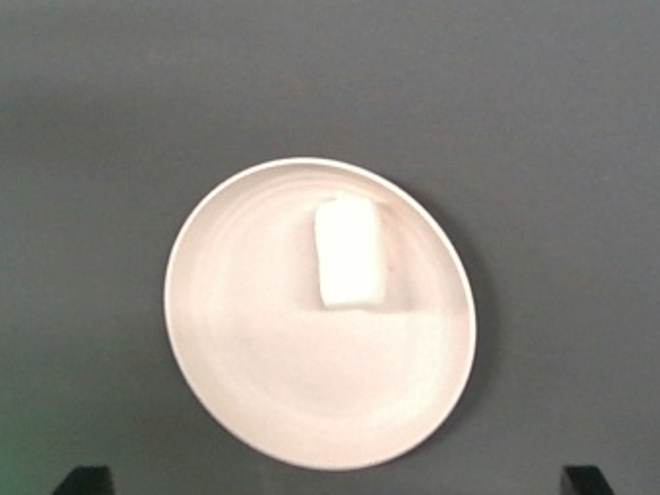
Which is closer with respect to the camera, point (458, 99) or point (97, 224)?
point (458, 99)

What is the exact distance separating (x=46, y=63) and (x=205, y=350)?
0.697 feet

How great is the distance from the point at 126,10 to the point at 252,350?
0.749 feet

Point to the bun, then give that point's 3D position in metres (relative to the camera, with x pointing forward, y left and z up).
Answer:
[350, 254], at (0.424, -0.012, -0.004)

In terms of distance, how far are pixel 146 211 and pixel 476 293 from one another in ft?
0.72

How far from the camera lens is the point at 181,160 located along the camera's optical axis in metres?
0.49

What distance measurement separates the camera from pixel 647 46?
39.7cm

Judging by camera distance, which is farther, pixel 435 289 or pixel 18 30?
pixel 18 30

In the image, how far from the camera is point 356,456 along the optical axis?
482mm

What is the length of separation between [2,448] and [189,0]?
0.36m

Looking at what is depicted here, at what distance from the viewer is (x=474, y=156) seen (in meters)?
0.44

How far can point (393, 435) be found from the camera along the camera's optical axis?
47.1cm

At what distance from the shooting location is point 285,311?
488mm

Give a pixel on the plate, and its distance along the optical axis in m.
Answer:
(291,382), 0.496 m

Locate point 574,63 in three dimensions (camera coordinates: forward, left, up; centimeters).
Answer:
(40.9, -13.5, 10.1)

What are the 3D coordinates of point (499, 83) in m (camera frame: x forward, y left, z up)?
(0.423, -0.096, 0.093)

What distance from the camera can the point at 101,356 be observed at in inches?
21.19

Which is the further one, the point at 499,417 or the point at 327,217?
the point at 499,417

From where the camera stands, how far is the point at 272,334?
0.49 m
